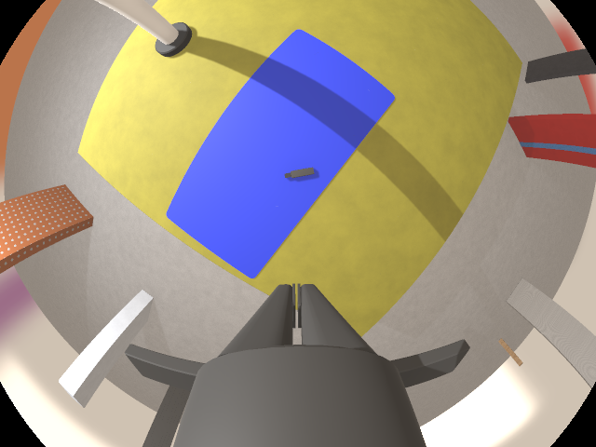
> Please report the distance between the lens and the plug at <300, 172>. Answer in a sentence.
The depth of the plug at <300, 172> is 37.2 centimetres.
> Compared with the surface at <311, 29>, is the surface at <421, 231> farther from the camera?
Yes
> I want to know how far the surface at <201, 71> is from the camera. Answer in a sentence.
Looking through the camera, the surface at <201, 71> is about 32.0 centimetres away.
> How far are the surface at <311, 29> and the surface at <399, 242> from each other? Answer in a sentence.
The surface at <311, 29> and the surface at <399, 242> sit about 49.6 centimetres from each other.
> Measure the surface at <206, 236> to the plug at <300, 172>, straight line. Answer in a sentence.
The distance from the surface at <206, 236> to the plug at <300, 172> is 23.6 centimetres.
